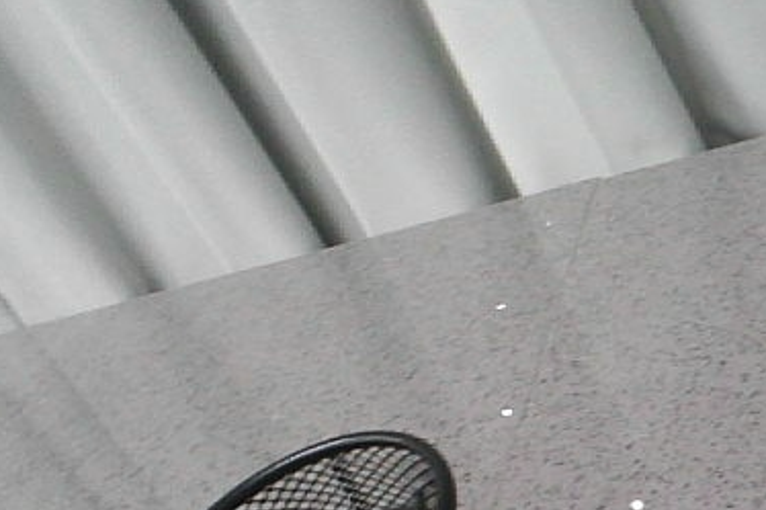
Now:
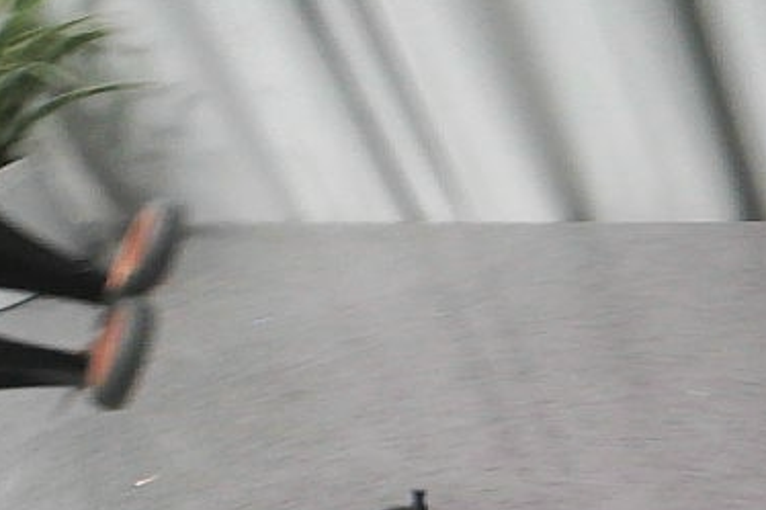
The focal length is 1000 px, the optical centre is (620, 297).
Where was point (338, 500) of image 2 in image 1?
out of view
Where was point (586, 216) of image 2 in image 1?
[158, 285]
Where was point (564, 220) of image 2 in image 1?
[133, 296]
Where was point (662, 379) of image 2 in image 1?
[239, 415]
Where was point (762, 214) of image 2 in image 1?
[338, 238]
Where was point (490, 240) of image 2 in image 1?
[49, 338]
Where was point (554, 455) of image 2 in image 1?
out of view
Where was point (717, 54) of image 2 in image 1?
[244, 86]
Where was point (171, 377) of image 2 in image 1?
out of view
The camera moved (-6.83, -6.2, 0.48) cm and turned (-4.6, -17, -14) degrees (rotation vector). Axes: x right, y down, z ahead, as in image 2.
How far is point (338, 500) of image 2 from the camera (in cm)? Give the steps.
In image 1: out of view, so can't triangulate
Depth ≈ 57.1 cm
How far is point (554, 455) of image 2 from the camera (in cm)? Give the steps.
In image 1: out of view, so can't triangulate
Depth ≈ 55.4 cm
